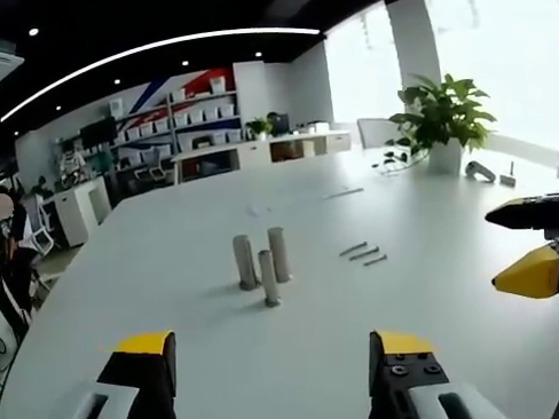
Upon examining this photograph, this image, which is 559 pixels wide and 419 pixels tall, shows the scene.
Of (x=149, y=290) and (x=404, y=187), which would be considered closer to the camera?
(x=149, y=290)

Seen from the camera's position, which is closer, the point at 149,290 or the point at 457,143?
the point at 149,290

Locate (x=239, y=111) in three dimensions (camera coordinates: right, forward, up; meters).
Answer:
(-0.845, 5.032, 2.179)

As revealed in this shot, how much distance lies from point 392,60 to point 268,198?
3.192 meters

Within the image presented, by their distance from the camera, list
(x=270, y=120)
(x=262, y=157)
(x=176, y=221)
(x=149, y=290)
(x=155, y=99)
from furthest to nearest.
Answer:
(x=155, y=99)
(x=270, y=120)
(x=262, y=157)
(x=176, y=221)
(x=149, y=290)

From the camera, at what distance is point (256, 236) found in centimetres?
41.6

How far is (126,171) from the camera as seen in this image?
4.363 m

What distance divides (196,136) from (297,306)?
508.0 centimetres

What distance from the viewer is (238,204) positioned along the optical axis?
0.598m

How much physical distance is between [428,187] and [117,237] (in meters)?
0.819

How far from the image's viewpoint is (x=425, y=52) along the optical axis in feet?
6.273

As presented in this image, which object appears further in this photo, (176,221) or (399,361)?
(176,221)

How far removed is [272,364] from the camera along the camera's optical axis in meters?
0.174

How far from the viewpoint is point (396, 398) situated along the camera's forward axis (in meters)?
0.053

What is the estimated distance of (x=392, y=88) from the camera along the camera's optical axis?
2764 millimetres

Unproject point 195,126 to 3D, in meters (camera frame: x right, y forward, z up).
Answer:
(-1.734, 4.684, 1.769)

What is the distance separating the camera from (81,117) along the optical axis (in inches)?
148.28

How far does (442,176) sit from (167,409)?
0.863 metres

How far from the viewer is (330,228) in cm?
41.2

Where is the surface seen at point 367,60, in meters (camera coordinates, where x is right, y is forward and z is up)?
(1.338, 3.005, 2.275)

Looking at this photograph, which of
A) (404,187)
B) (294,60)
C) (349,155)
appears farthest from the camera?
(294,60)

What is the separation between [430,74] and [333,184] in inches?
97.48

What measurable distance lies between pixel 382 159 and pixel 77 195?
10.894ft
